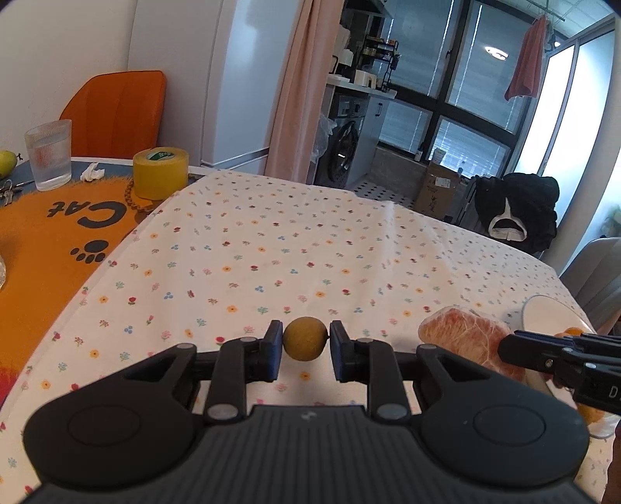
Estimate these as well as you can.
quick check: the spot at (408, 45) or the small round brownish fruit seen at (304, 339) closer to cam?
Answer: small round brownish fruit seen at (304, 339)
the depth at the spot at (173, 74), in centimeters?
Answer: 70.5
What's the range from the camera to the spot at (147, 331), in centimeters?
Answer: 17.8
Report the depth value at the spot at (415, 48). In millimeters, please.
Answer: 2020
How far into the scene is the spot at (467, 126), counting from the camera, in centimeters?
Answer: 212.3
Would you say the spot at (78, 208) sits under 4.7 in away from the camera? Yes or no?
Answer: no
